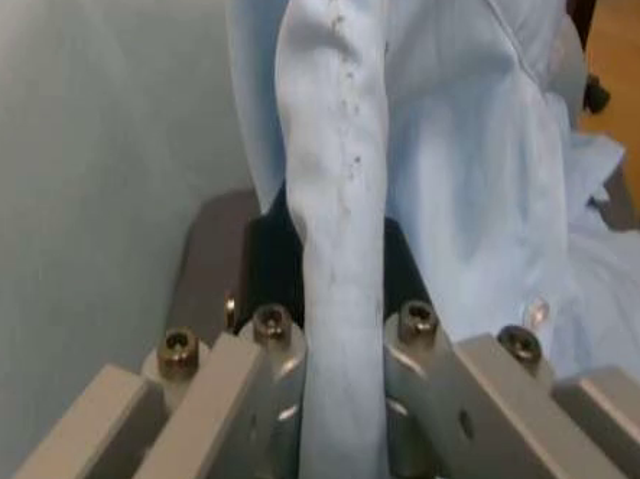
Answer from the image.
camera to the surface at (0, 48) distance pls
[A] 18 cm [B] 70 cm [C] 44 cm [D] 28 cm
Answer: C
Of the surface at (75, 250) and the surface at (126, 133), which is a longer way from the camera?
[A] the surface at (126, 133) [B] the surface at (75, 250)
Answer: A
How long would a straight line from the surface at (126, 133) to the surface at (49, 411) be?
[A] 45 cm [B] 29 cm
Answer: B
How far does the surface at (614, 116) lie from the point of view of this shot?
[A] 120 cm [B] 180 cm
Answer: A
depth of the surface at (49, 411)
[A] 67 cm [B] 31 cm [C] 97 cm [D] 46 cm
Answer: D
What is the depth value of the surface at (140, 15)?
[A] 56 cm [B] 19 cm [C] 33 cm
Answer: A
So how far away from us is the surface at (18, 163) in this picture?
[A] 92 cm [B] 44 cm [C] 64 cm
Answer: B
Kindly provide the distance between the surface at (0, 48) and the surface at (140, 15).
[A] 3 cm [B] 5 cm [C] 10 cm [D] 17 cm
Answer: D
